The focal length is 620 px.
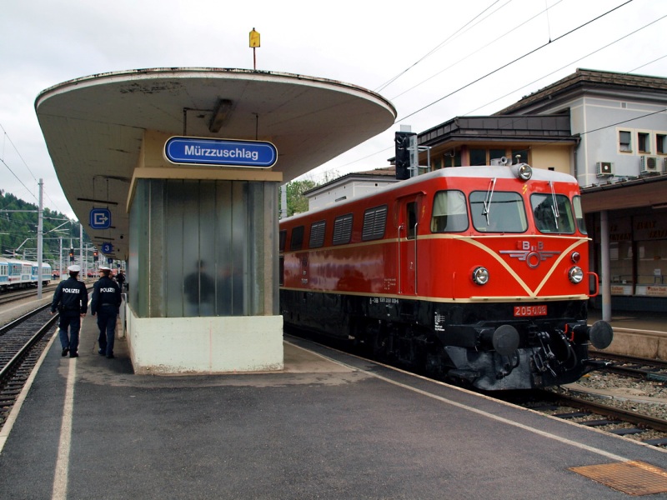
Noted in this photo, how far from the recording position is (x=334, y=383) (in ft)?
27.9

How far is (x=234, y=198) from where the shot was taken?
9492 millimetres

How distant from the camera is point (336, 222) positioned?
12836 millimetres

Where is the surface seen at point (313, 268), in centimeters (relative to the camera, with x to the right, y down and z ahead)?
(-44, 43, 1409)

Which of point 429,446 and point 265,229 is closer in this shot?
point 429,446

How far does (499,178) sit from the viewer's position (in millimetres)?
9109

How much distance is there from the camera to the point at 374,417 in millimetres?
6656

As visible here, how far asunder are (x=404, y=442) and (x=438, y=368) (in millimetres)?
3720

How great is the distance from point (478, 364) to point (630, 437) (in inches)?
80.9

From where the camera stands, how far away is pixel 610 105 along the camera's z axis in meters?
26.7

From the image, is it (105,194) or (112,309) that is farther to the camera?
(105,194)

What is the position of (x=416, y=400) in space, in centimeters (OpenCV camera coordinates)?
(100, 181, 748)

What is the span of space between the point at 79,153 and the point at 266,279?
4.19 metres

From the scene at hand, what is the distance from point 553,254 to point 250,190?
461 centimetres

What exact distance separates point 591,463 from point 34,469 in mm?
4568

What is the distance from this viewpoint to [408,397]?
7.62m

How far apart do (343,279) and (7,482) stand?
814 centimetres

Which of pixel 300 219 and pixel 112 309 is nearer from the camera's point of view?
pixel 112 309

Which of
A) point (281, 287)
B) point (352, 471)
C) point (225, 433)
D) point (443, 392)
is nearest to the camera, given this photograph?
point (352, 471)

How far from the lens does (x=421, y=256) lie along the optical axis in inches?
361

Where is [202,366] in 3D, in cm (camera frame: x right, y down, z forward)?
(-193, 171, 912)

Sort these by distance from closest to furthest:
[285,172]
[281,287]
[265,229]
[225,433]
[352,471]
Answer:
[352,471], [225,433], [265,229], [285,172], [281,287]

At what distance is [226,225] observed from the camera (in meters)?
9.45
